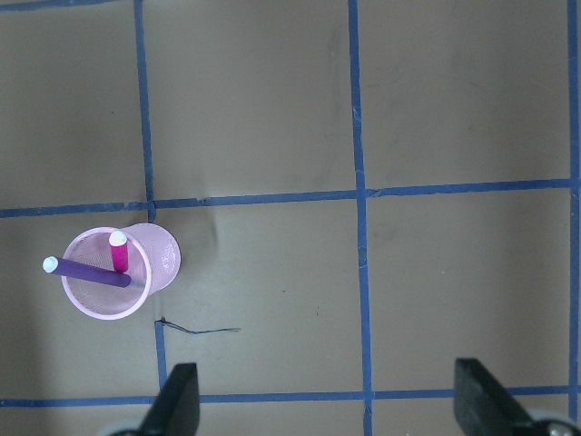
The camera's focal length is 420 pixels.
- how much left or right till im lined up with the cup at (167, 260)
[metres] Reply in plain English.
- The off-center distance of the cup at (167, 260) from the gripper centerline is 0.150 m left.
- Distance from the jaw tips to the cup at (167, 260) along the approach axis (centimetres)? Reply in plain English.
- Along the gripper's pointing direction, the cup at (167, 260) lies ahead of the fingertips by 30.2 cm.
